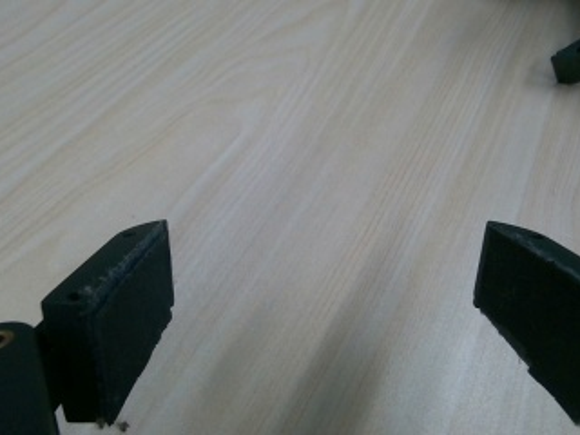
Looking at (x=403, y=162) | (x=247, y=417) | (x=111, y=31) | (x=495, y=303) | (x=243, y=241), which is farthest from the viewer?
(x=111, y=31)

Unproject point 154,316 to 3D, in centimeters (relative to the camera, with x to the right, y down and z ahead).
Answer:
(-2.9, 2.1, 8.4)

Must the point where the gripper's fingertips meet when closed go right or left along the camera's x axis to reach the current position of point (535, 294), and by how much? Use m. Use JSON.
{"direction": "right", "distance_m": 0.039}

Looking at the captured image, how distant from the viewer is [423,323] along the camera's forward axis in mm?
141

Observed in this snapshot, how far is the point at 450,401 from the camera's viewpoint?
12.8cm

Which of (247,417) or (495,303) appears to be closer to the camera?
(495,303)

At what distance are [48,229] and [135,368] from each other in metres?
0.102

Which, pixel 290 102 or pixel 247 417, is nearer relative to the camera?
pixel 247 417

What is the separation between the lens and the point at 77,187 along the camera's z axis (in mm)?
162

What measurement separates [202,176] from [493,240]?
0.386 feet

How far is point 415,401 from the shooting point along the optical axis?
5.04 inches

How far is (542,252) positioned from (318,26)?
0.640 ft

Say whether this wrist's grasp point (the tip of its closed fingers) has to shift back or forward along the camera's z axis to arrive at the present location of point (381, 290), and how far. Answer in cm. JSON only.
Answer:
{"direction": "forward", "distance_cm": 3.3}

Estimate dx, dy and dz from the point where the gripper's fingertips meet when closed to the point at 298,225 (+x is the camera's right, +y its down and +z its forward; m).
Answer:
(-0.006, -0.004, 0.045)

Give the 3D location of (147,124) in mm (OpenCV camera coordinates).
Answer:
(-66, -43, 182)

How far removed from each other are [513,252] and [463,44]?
0.620 ft

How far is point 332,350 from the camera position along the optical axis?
135 millimetres

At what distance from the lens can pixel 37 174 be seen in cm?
16.4

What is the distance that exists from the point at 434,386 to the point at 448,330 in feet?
0.068

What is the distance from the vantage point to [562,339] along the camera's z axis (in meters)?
0.071

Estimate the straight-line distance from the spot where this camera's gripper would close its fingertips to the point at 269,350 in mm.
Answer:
46

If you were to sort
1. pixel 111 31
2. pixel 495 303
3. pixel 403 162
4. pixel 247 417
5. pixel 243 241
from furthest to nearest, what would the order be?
pixel 111 31
pixel 403 162
pixel 243 241
pixel 247 417
pixel 495 303

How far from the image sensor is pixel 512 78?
0.704 feet

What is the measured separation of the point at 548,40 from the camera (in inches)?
9.25

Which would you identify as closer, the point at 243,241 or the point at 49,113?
the point at 243,241

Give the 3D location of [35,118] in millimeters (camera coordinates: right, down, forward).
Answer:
(-117, -45, 180)
